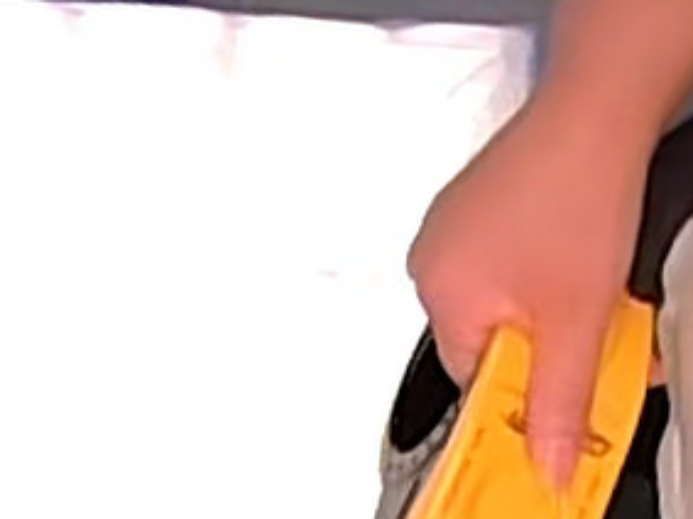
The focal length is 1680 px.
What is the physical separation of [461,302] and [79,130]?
323 millimetres

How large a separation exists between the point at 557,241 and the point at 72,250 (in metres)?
0.330

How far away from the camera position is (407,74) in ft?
2.728

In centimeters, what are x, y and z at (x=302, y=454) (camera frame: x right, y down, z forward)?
(-2.0, 9.0, 77.1)

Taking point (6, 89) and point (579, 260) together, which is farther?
point (6, 89)

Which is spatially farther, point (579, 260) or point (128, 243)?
point (128, 243)

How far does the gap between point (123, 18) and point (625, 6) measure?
361mm

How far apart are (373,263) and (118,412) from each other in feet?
0.459

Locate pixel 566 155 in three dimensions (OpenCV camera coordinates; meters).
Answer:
(0.069, -0.033, 0.536)

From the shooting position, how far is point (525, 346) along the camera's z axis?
0.542 m

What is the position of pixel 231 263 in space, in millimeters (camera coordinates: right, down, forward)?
(-55, 2, 802)

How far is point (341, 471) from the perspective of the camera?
30.21 inches

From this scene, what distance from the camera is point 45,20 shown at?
825 mm

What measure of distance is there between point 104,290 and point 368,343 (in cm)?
12.8

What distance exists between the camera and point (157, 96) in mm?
825

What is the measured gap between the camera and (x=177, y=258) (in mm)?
803

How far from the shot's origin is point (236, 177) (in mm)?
818

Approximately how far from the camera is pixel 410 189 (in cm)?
82.3

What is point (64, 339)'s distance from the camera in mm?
785

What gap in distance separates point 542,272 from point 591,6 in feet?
0.281
